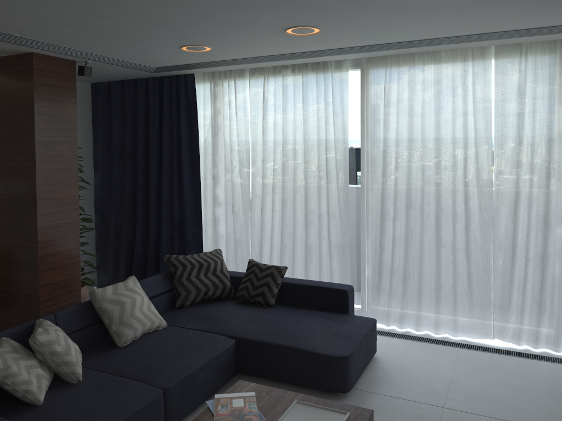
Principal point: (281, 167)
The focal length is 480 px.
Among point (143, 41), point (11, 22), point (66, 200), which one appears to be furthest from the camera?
point (66, 200)

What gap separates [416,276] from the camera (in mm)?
4459

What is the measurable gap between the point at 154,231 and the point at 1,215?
1695 mm

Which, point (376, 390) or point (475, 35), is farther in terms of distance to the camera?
point (475, 35)

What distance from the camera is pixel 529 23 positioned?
3362 millimetres

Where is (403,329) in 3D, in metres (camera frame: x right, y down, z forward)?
(1.14, 1.51, 4.51)

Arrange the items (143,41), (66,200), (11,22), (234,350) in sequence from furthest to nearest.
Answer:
(66,200) → (143,41) → (234,350) → (11,22)

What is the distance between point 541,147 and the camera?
4.01 metres

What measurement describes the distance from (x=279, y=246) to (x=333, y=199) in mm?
795

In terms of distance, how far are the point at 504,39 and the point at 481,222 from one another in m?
1.53

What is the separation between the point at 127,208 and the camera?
19.2 feet

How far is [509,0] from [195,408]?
315cm

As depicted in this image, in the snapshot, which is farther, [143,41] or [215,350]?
[143,41]

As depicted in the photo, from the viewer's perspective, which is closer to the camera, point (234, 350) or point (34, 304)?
point (234, 350)

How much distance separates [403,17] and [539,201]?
204 centimetres

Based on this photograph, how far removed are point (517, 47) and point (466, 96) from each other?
1.82 ft

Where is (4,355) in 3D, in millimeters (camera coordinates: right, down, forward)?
(-1510, 1027, 2643)

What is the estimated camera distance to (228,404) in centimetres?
254

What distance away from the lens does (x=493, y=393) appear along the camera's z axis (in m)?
3.34

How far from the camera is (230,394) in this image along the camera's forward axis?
2.65 m

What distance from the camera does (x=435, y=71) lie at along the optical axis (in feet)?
14.1

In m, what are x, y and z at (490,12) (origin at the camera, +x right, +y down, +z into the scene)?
(1.33, -0.98, 3.08)

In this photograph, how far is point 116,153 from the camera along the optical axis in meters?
5.90
